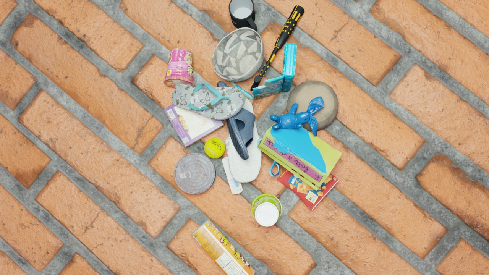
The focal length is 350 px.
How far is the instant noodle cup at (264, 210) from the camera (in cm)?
106.5
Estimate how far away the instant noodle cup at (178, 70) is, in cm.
111.6
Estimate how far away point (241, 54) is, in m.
1.056
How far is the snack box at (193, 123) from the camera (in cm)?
112.7
